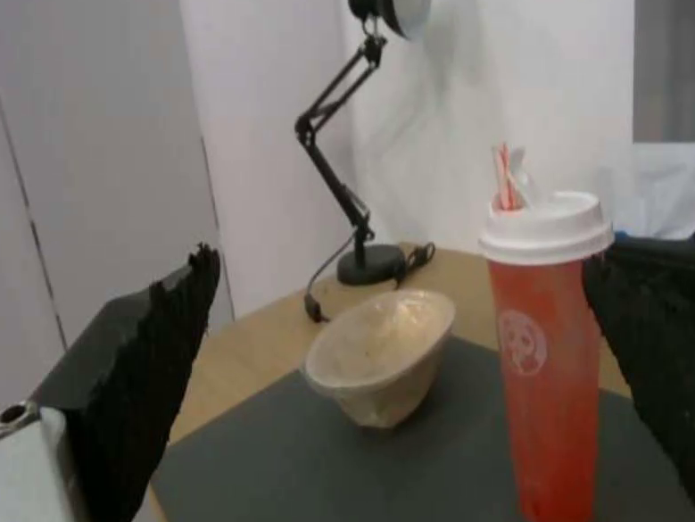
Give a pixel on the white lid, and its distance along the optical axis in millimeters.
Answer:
[547,227], 274 millimeters

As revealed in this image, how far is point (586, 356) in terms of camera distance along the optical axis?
11.23 inches

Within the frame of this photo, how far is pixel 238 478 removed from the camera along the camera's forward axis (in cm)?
45.8

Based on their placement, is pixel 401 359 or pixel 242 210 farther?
pixel 242 210

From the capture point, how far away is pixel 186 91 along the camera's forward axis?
110.9 centimetres

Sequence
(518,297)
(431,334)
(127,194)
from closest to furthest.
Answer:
(518,297) → (431,334) → (127,194)

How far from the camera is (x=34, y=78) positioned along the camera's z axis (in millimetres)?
940

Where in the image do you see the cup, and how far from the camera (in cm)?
(549,373), 28.7 cm

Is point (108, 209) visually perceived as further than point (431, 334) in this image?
Yes

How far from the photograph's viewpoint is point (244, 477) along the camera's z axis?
45.8 cm

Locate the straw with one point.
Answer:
(503, 178)

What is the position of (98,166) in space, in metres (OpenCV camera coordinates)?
(-0.573, -0.163, 1.027)

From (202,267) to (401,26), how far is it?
687mm

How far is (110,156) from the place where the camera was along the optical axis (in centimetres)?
103.8

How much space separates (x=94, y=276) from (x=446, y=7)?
2.991ft

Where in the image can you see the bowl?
[381, 368]

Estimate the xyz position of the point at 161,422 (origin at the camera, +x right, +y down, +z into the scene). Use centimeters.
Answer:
(-3.7, 2.4, 8.9)

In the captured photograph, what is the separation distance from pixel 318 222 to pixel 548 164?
63.9cm

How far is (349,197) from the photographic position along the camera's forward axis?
3.058 ft

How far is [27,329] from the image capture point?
3.262ft

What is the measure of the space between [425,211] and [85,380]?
971 millimetres
